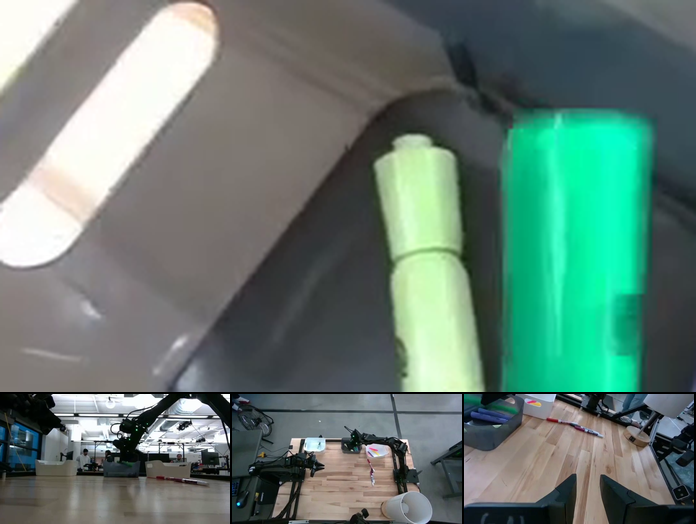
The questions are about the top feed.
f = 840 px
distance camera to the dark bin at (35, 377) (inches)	9
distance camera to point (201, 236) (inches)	9
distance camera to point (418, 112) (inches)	8
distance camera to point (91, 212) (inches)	9
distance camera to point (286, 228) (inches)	8
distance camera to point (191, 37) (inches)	10
